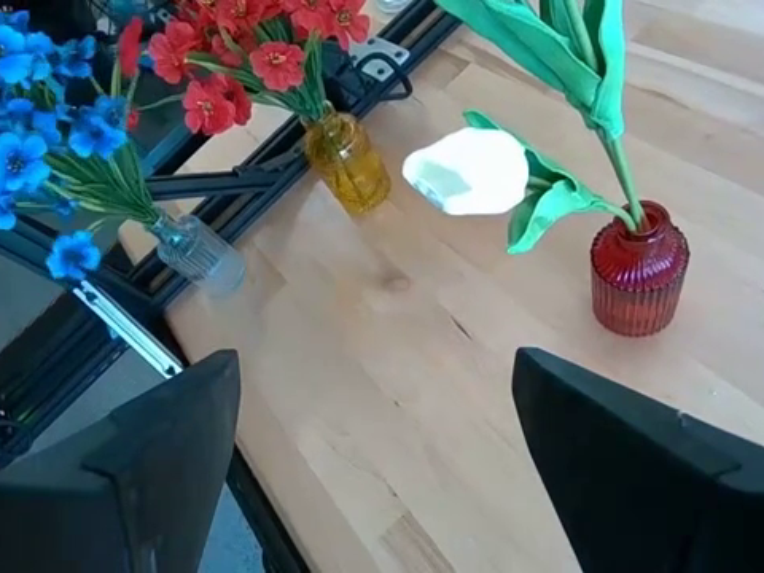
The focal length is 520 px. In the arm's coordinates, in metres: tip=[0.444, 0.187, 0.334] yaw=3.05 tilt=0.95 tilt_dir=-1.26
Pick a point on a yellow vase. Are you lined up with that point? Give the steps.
Yellow vase: pixel (349, 164)
Spot straight below the gripper: (575, 502)
Gap right in the image: about -0.139 m
Gap up in the image: about 0.310 m
Image right, in the arm's axes = (cos(yaw), sin(yaw)) = (cos(3.05), sin(3.05)) = (-0.996, 0.091)
Image up, in the arm's axes = (-sin(yaw), cos(yaw)) = (-0.091, -0.996)
Move = gap right * image right + gap up * image up = -0.139 * (-0.996, 0.091) + 0.310 * (-0.091, -0.996) = (0.110, -0.321) m
Target = tip + move = (0.444, 0.187) + (0.110, -0.321) = (0.554, -0.134) m
Distance to move = sqrt(0.110^2 + (-0.321)^2) = 0.339 m
Lined up (within 0.02 m)? 0.339 >= 0.02, so no
